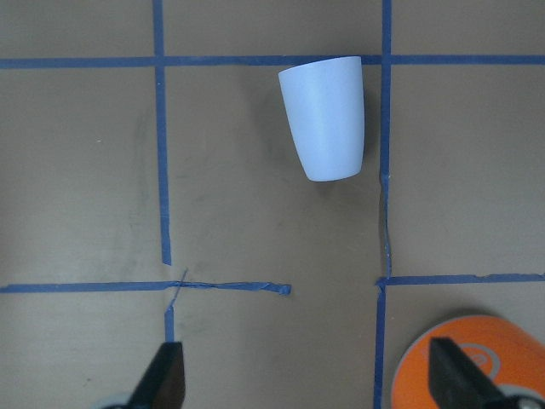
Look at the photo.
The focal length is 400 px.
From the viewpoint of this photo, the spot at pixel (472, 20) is 0.409 metres away.
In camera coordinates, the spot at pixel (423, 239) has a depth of 0.439 metres.
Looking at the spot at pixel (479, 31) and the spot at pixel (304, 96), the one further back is the spot at pixel (479, 31).
